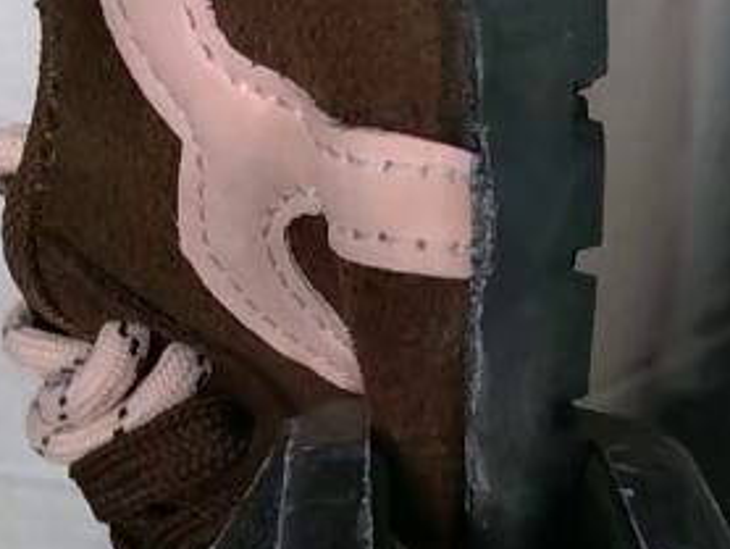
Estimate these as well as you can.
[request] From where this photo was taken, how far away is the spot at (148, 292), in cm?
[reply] 12.5
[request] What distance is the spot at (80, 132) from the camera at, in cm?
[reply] 11.6
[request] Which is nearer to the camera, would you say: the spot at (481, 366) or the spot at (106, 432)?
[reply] spot at (481, 366)
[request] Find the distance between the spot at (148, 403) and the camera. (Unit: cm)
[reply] 12.7
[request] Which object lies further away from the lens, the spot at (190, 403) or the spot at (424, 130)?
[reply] spot at (190, 403)
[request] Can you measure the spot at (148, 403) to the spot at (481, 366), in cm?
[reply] 6.2
